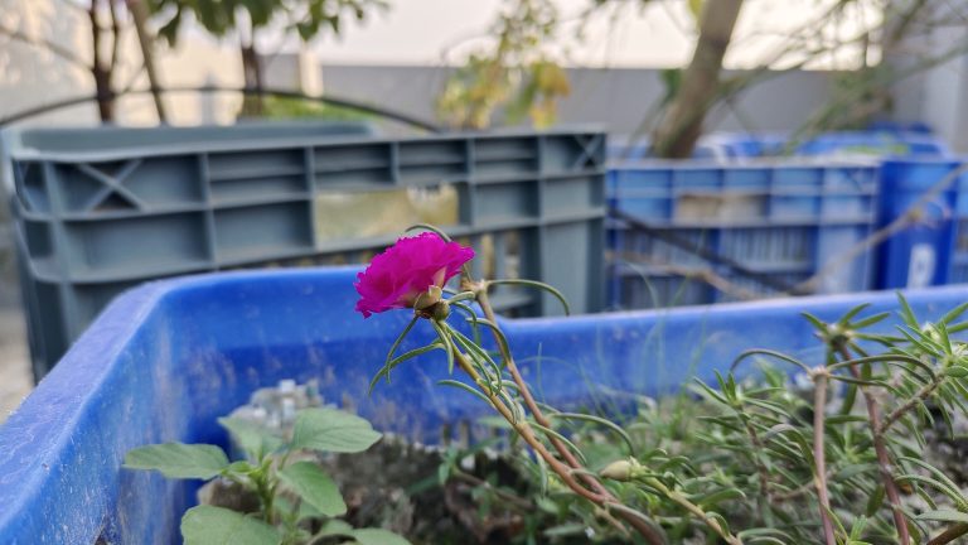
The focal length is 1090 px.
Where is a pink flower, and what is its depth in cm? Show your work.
Pixel: (409, 271)
Edge pixels: (357, 302), (460, 245)
Size in pixels = √((460 - 357)² + (302 - 245)²) = 118 px
Physical size ≈ 3.7 cm
Depth = focal length × physical size / size in pixels = 1090 × 3.7 / 118 = 34.2 cm
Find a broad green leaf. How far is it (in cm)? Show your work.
Pixel: (179, 459)
Edge pixels: (125, 457), (227, 462)
Size in pixels = √((227 - 125)² + (462 - 457)²) = 102 px
Physical size ≈ 3.6 cm
Depth = focal length × physical size / size in pixels = 1090 × 3.6 / 102 = 38.5 cm
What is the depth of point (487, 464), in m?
0.465
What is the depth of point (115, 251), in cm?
56.4
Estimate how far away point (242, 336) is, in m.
0.471
